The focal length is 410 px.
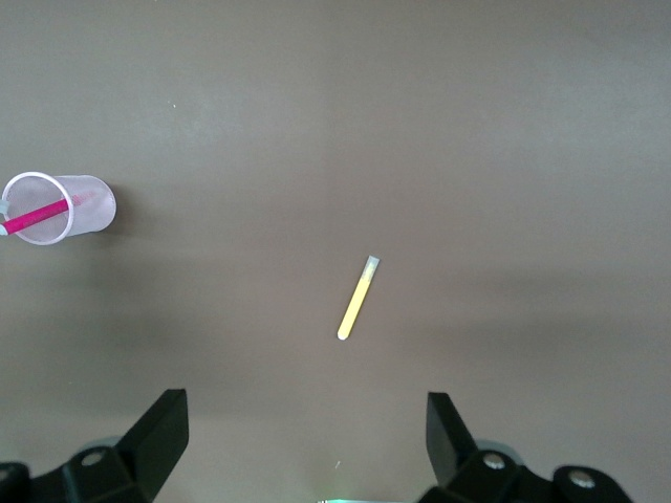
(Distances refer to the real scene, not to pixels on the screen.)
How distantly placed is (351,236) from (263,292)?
157mm

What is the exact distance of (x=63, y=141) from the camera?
0.58m

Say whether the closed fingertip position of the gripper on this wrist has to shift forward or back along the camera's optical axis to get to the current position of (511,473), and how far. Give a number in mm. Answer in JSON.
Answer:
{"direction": "back", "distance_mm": 64}

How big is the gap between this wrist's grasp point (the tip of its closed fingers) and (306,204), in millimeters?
436

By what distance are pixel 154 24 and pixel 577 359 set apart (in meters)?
0.77

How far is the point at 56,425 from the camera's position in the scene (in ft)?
2.20

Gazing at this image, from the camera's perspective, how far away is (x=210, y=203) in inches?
23.13

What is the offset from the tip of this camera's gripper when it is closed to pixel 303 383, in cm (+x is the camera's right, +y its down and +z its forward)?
(-4.3, 14.2, 46.7)

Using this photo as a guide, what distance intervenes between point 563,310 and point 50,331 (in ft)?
2.58

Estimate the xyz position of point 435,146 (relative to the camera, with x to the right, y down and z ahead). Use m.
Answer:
(0.133, -0.147, 0.554)

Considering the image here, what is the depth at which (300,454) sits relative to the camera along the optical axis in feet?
2.15

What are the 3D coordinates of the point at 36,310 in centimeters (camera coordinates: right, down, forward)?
(-47.7, 9.1, 63.4)

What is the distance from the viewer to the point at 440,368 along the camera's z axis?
613mm

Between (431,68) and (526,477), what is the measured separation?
53.4 centimetres

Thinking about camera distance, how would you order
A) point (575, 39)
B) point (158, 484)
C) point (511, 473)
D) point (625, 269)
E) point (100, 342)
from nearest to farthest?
1. point (511, 473)
2. point (158, 484)
3. point (575, 39)
4. point (625, 269)
5. point (100, 342)

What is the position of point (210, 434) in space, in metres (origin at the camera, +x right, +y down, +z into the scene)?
(-0.208, 0.295, 0.657)

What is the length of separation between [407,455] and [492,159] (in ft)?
1.54

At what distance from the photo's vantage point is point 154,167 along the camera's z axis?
0.58 m

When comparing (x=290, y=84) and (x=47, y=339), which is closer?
(x=290, y=84)

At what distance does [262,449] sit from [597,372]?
0.53m

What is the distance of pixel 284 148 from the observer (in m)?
0.57

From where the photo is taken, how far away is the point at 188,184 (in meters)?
0.58

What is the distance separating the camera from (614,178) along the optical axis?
21.58 inches

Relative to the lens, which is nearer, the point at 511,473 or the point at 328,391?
the point at 511,473

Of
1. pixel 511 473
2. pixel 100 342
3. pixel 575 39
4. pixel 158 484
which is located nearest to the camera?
pixel 511 473

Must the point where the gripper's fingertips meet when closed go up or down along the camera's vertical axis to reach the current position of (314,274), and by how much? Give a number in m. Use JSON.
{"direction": "up", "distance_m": 0.029}

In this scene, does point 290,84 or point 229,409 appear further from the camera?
point 229,409
